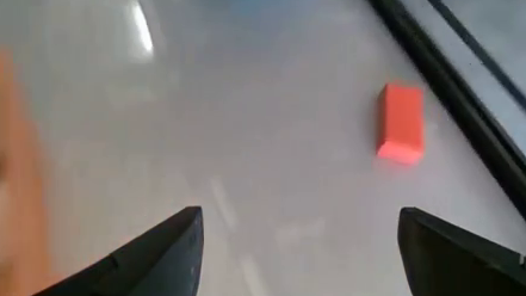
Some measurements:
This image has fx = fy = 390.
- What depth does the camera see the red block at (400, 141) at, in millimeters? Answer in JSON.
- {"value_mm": 279}
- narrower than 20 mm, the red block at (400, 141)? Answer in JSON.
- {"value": false}
